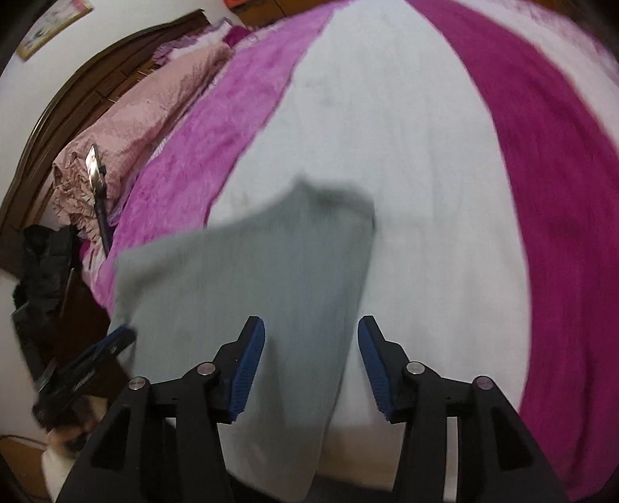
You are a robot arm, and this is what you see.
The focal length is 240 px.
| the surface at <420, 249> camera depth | 13.3 cm |
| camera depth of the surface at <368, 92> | 23.5 cm |
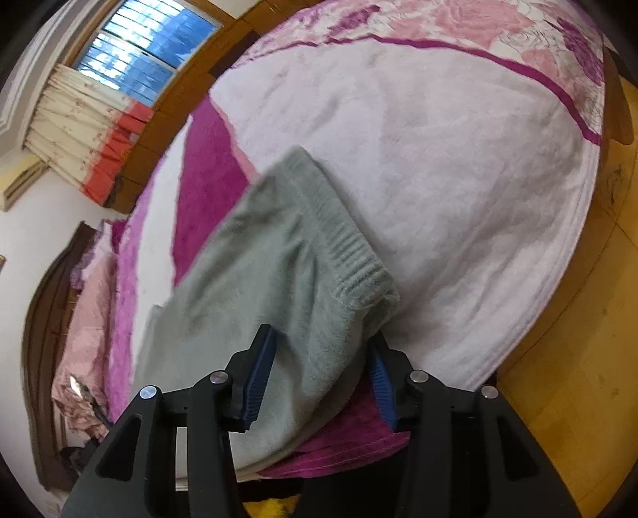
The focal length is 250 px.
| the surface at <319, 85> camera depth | 20.3 cm |
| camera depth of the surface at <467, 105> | 10.2 cm |
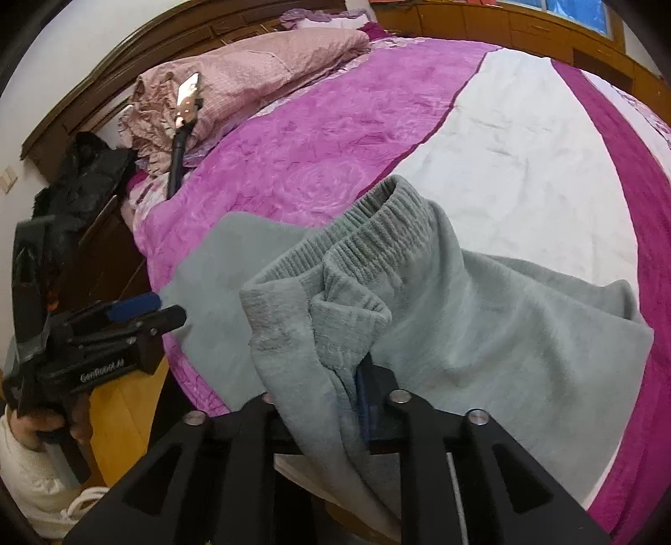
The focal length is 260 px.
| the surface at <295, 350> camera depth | 8.5 cm |
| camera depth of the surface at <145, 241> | 34.6 cm |
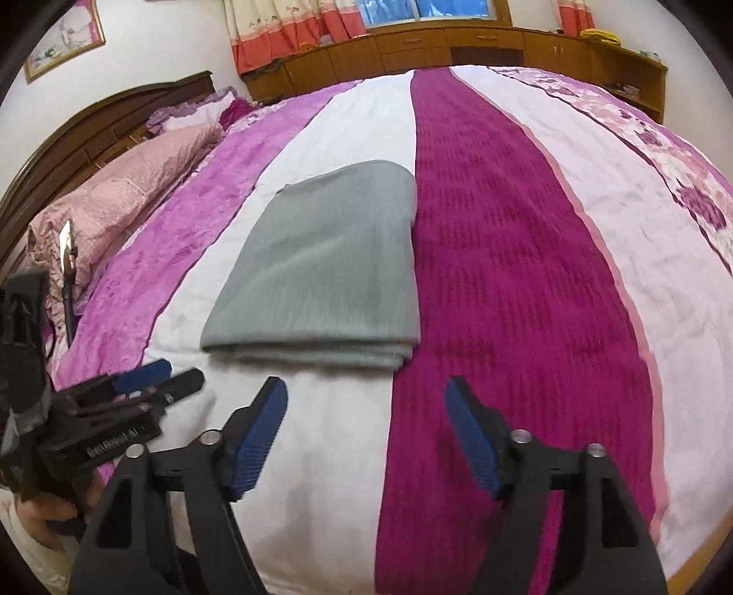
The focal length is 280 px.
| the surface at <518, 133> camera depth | 32.4 cm |
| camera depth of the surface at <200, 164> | 76.0 cm |
